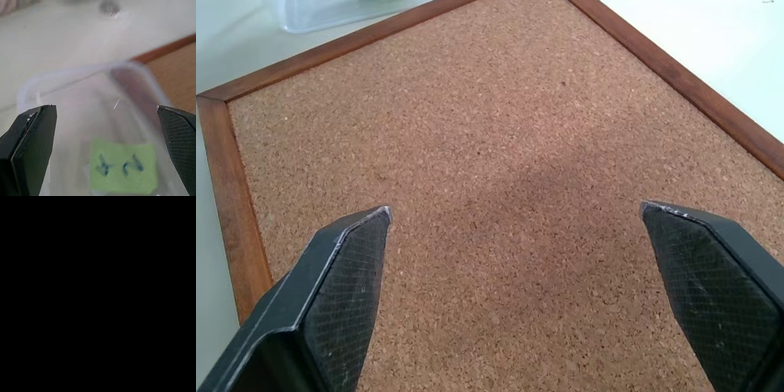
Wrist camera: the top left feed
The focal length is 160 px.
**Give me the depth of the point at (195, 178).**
6.8 centimeters.

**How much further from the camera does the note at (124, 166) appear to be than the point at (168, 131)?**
9.1 centimeters.

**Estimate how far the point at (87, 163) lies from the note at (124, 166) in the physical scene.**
4.1 centimeters.

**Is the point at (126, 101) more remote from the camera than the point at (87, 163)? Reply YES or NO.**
YES.

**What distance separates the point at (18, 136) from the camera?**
6.1 centimeters.

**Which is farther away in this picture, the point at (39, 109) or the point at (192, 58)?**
The point at (192, 58).

